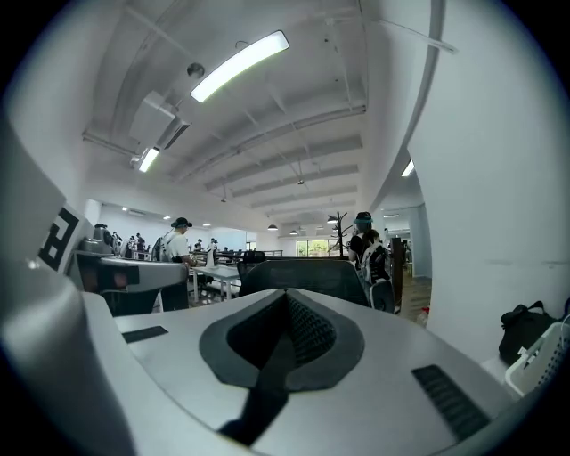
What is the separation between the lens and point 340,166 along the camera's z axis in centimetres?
398.9

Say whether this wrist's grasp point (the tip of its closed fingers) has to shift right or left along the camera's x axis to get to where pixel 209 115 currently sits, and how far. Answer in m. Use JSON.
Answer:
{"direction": "left", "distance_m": 1.433}

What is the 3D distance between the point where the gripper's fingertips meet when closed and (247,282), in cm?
33.5

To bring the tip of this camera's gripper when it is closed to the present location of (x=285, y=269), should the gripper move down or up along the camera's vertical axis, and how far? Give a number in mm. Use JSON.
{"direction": "down", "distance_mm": 90}

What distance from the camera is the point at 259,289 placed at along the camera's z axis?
382mm

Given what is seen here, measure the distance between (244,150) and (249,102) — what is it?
1.162 metres

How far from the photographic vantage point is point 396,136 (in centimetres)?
107.3

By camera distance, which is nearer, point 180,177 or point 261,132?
point 261,132

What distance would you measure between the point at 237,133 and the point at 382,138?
273.1 centimetres

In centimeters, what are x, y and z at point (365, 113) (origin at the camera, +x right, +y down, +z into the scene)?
(141.7, -195.1, 181.6)

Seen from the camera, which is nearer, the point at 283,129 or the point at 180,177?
the point at 283,129

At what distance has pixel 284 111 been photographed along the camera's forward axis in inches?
78.59

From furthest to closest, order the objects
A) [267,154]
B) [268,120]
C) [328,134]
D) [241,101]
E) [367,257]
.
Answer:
[267,154], [328,134], [268,120], [241,101], [367,257]

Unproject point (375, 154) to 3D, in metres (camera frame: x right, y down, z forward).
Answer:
(1.612, -1.235, 2.037)

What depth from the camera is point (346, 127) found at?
2.472 meters

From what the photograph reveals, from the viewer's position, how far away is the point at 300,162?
3764 mm

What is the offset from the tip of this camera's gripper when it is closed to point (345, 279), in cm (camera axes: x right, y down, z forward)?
(15.0, 8.3, 19.2)

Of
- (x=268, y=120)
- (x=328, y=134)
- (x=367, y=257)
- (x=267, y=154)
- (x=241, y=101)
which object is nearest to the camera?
(x=367, y=257)

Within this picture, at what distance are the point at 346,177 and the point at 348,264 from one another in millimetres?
4843

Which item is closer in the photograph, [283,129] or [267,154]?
[283,129]

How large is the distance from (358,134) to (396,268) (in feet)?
9.708

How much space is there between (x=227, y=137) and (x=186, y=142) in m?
1.099

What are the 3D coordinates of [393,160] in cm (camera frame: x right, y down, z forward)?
(133.7, -77.6, 134.6)

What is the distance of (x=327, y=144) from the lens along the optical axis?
311.6cm

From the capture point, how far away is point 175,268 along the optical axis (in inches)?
5.59

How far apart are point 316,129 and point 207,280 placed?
454.0 cm

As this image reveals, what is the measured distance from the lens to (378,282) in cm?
123.7
